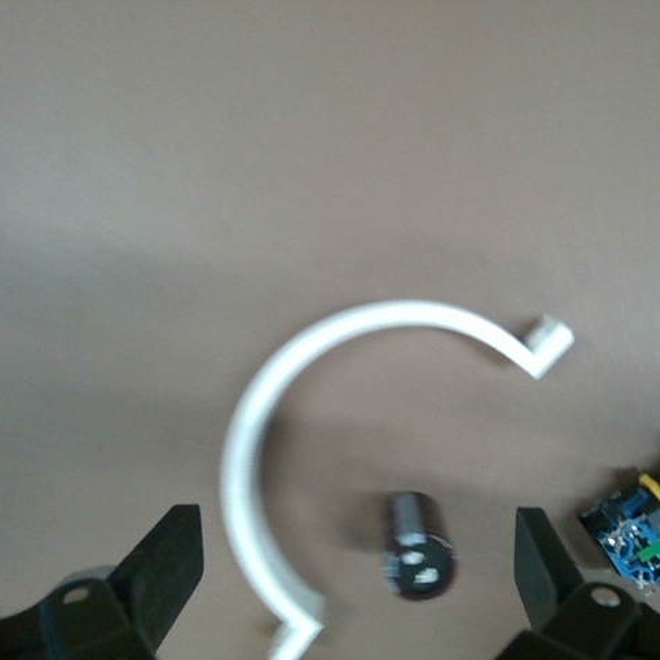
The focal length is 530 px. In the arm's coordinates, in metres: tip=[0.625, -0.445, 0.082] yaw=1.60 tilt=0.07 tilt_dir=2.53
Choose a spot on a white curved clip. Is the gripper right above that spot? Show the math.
White curved clip: at (263, 391)
Going straight down, the gripper lands at: (362, 462)
Offset right in the picture: about -0.041 m
Offset up in the picture: about 0.038 m
Picture right, in the arm's axes = (cos(yaw), sin(yaw)) = (cos(1.60), sin(1.60)) = (-0.029, 1.000)
Picture up, in the arm's axes = (-sin(yaw), cos(yaw)) = (-1.000, -0.029)
Move = offset right * picture right + offset up * picture up = -0.041 * (-0.029, 1.000) + 0.038 * (-1.000, -0.029) = (-0.037, -0.042) m
Target = tip + move = (0.625, -0.445) + (-0.037, -0.042) = (0.588, -0.487) m
Distance to move = sqrt((-0.037)^2 + (-0.042)^2) = 0.056 m
Lined up (within 0.02 m)? 0.056 >= 0.02, so no
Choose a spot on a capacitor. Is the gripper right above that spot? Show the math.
Capacitor: at (417, 546)
Going straight down, the gripper lands at: (362, 462)
Offset right in the picture: about 0.020 m
Offset up in the picture: about -0.022 m
Picture right, in the arm's axes = (cos(yaw), sin(yaw)) = (cos(1.60), sin(1.60)) = (-0.029, 1.000)
Picture up, in the arm's axes = (-sin(yaw), cos(yaw)) = (-1.000, -0.029)
Move = offset right * picture right + offset up * picture up = 0.020 * (-0.029, 1.000) + (-0.022) * (-1.000, -0.029) = (0.021, 0.021) m
Target = tip + move = (0.625, -0.445) + (0.021, 0.021) = (0.646, -0.424) m
Distance to move = sqrt(0.021^2 + 0.021^2) = 0.030 m
Lined up (within 0.02 m)? 0.030 >= 0.02, so no
